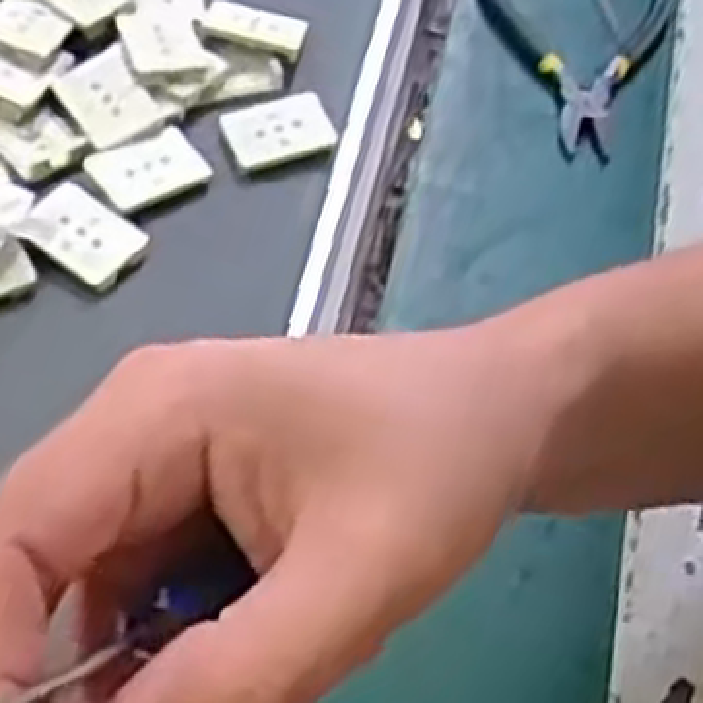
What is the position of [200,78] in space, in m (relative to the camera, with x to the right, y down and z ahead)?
(-0.054, -0.100, 0.540)

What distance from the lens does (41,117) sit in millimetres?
530

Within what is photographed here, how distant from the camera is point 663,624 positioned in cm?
48.2

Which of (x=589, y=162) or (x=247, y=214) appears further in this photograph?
(x=589, y=162)

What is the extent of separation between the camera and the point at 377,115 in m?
0.595

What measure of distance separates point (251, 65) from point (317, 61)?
3.3 cm

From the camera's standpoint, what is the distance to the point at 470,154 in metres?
0.592

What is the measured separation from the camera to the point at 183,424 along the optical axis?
0.243 metres

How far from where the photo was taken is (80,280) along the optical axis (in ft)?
1.632

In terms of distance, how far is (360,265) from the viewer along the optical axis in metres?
0.573

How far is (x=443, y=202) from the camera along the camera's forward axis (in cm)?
57.4

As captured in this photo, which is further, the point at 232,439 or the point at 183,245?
the point at 183,245

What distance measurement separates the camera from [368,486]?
25.1 cm

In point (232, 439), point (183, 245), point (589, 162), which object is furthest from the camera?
point (589, 162)

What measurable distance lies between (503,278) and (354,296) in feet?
0.192

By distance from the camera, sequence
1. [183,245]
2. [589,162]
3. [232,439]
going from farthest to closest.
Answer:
[589,162], [183,245], [232,439]

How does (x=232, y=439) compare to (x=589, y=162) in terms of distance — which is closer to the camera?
(x=232, y=439)

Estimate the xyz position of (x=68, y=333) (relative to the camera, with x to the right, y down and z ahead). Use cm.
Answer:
(-9.1, -0.6, 48.7)

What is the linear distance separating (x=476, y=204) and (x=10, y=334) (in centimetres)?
19.0

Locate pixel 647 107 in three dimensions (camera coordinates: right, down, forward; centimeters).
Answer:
(12.6, -10.4, 61.3)

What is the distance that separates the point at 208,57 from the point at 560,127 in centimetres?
15.3

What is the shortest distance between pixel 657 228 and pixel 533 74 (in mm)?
89
